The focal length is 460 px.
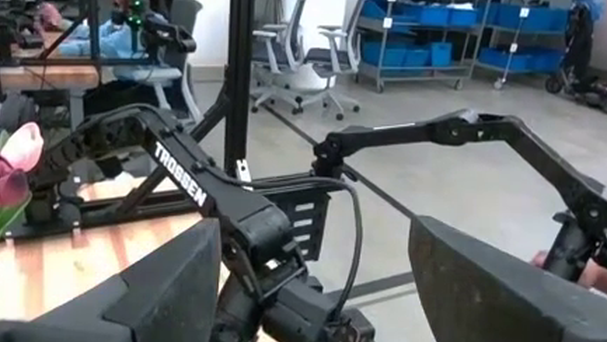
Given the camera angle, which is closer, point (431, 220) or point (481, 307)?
point (481, 307)

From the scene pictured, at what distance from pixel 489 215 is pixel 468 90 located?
124.81 inches

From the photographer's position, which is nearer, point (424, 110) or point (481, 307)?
point (481, 307)

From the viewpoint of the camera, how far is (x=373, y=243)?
252.5cm

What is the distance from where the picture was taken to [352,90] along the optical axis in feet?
17.140

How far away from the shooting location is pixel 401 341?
187.8cm

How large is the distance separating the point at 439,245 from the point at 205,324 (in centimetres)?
4.9

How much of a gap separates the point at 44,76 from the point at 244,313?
5.557 ft

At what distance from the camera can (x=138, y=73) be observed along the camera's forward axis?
210.5 centimetres

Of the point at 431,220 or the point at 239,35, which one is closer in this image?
the point at 431,220

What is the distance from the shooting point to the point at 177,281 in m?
0.073

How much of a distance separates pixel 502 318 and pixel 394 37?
558.3 cm

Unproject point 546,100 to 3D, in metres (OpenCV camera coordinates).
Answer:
(3.003, -0.885, 5.763)

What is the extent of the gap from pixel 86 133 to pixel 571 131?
5313mm

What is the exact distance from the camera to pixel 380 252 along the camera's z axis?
2.446 meters

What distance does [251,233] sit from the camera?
44.5cm

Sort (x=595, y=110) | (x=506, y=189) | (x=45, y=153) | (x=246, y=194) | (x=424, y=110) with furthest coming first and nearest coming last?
(x=595, y=110) → (x=424, y=110) → (x=506, y=189) → (x=45, y=153) → (x=246, y=194)

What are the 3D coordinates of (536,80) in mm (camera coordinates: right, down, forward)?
(3298, -1292, 6581)

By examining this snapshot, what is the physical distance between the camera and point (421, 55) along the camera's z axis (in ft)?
17.888

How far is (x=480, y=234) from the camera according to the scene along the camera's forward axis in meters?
2.758

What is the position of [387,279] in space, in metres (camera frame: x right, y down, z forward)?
(0.403, 0.524, 2.239)

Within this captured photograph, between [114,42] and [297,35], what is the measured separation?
2204 millimetres

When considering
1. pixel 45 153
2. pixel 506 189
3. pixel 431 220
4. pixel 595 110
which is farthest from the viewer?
pixel 595 110
